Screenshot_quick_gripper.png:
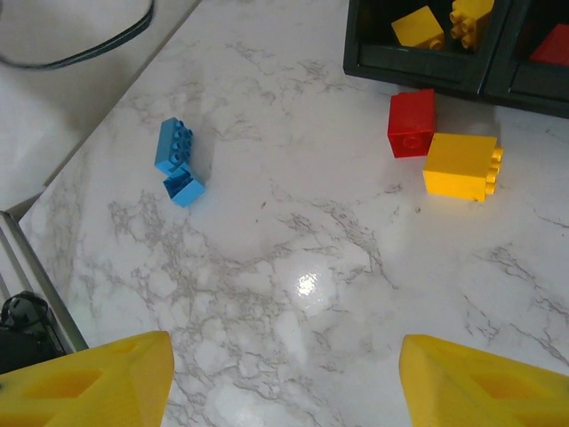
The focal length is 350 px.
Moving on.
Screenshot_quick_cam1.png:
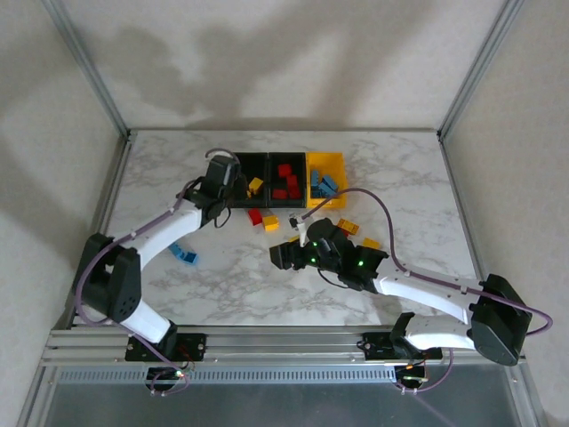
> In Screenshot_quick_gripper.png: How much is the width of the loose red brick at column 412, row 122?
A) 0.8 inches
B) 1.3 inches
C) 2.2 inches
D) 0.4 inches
B) 1.3 inches
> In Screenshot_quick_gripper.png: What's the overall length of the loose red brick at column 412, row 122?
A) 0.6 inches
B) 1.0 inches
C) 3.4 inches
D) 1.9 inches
D) 1.9 inches
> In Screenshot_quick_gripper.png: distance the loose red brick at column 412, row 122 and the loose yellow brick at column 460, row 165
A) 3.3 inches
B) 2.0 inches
B) 2.0 inches
